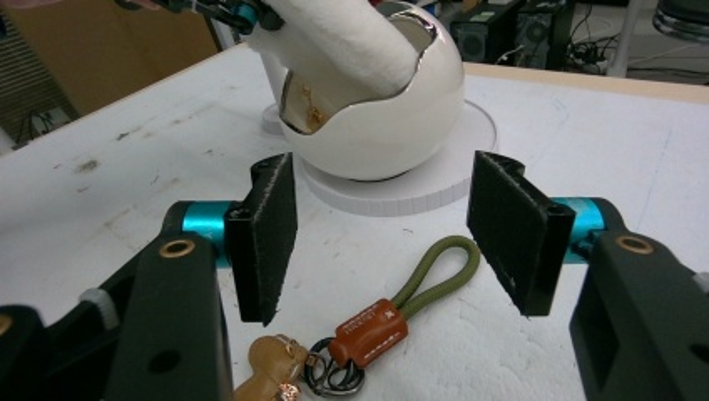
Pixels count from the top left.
Checking the spot at pixel (x=184, y=236) against the spot at pixel (x=355, y=35), the one with less depth is the spot at pixel (x=184, y=236).
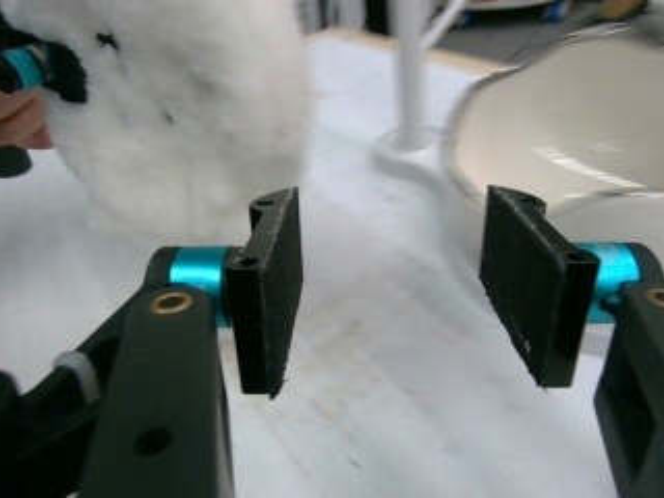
Checking the spot at pixel (x=555, y=405) against the spot at pixel (x=523, y=142), the one with less depth is the spot at pixel (x=555, y=405).
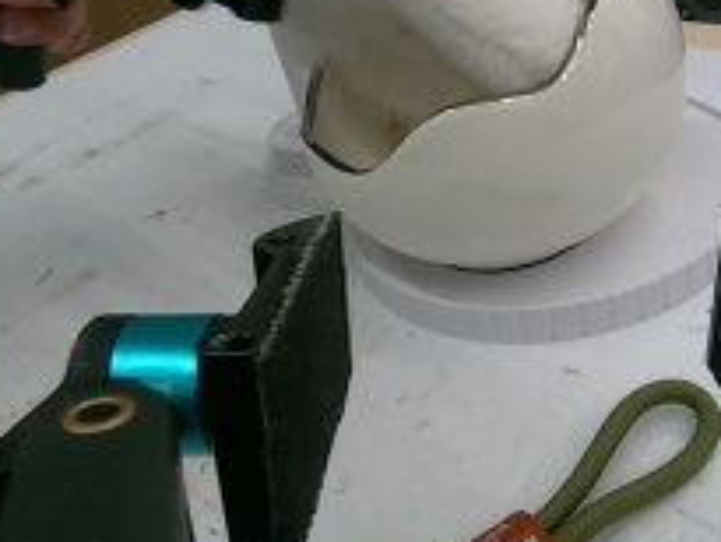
Checking the spot at pixel (x=480, y=395) against the spot at pixel (x=712, y=498), the one with less depth is the spot at pixel (x=712, y=498).
